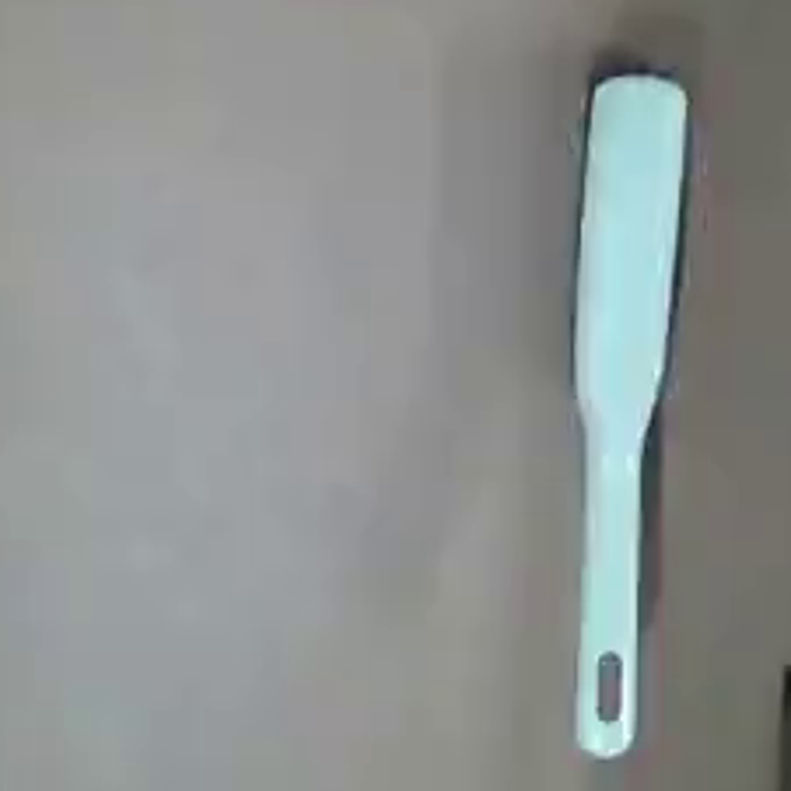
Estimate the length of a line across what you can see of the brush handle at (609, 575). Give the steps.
True span ≈ 12.7 cm
Edge pixels: (606, 757), (612, 439)
Apparent span = √((612 − 606)² + (757 − 439)²) = 318 px
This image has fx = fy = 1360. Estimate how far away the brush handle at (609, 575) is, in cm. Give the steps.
Distance from the camera = focal length × true span / apparent span = 1360 × 12.7 / 318 = 54.3 cm
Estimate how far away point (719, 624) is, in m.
0.631
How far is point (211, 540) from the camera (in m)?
0.625
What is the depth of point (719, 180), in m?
0.606
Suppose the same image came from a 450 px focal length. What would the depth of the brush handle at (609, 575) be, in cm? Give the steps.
Distance from the camera = focal length × true span / apparent span = 450 × 12.7 / 318 = 18.0 cm
